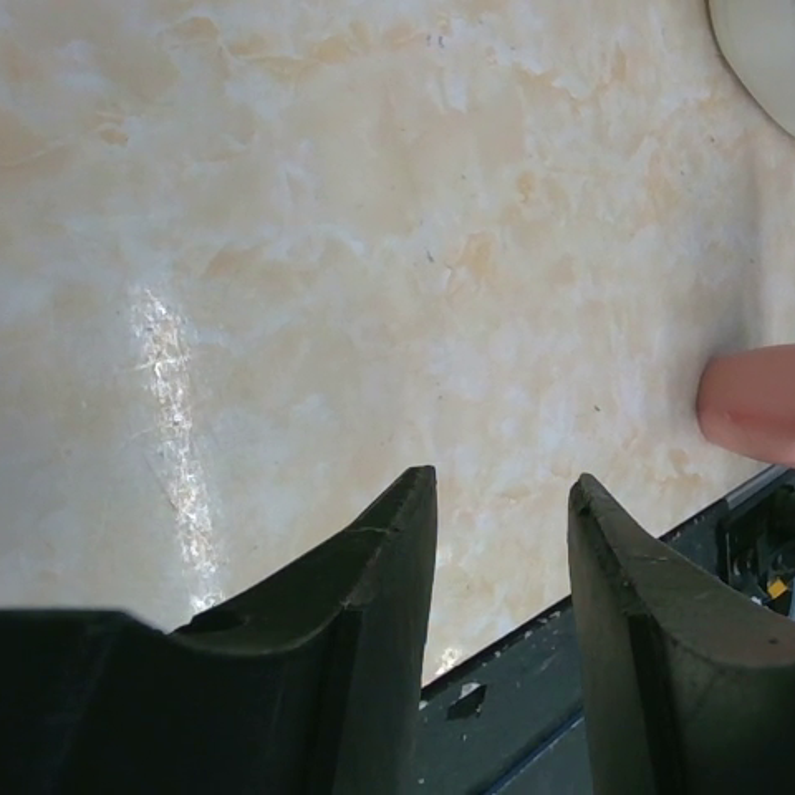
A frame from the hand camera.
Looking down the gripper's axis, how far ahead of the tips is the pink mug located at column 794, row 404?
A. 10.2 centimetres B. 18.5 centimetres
B.
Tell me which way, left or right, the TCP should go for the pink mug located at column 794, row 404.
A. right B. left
A.
